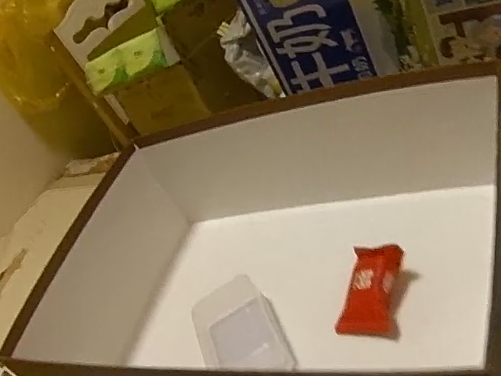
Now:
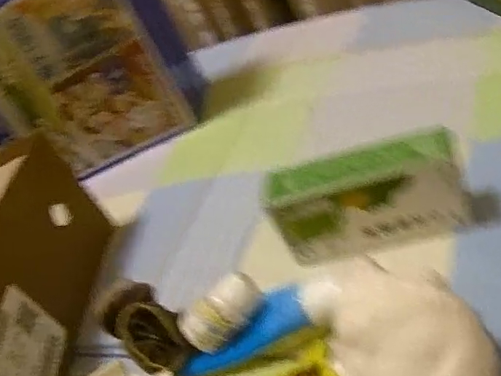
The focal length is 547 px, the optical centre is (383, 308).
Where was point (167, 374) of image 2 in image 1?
out of view
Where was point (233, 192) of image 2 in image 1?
out of view
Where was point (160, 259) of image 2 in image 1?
out of view
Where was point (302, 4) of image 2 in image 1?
out of view
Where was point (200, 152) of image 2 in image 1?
out of view
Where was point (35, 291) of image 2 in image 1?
out of view
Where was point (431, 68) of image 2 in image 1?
out of view
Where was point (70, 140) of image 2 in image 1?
hidden
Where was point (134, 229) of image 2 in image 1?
out of view
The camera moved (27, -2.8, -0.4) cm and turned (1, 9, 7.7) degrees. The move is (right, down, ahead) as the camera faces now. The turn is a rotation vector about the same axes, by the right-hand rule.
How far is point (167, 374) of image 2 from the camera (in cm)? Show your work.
Match in image 1: out of view, so can't triangulate
Estimated depth ≈ 29.4 cm
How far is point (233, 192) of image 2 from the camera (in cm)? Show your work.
Match in image 1: out of view, so can't triangulate
Estimated depth ≈ 42.0 cm
